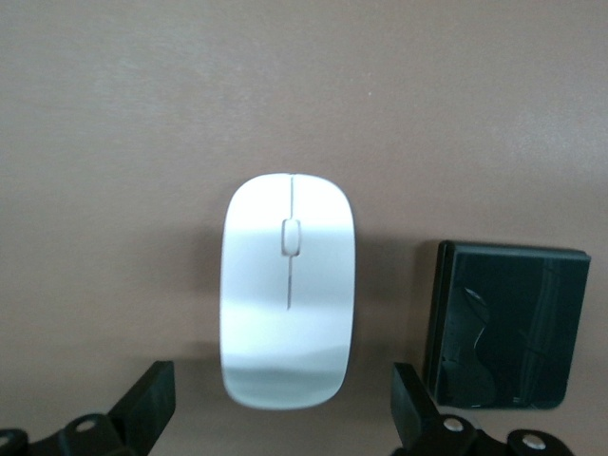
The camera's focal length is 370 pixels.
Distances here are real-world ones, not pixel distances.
(1) Estimate the distance that separates the spot at pixel 522,296 and the spot at pixel 209,275. A rough figure will do.
Solution: About 15 cm.
(2) What's the z-distance of the spot at pixel 354,362 from the camera? A rough figure will do.
Solution: About 19 cm.
(3) How far away from the viewer does the spot at pixel 448,267 sit? A rough figure will do.
Solution: About 17 cm.
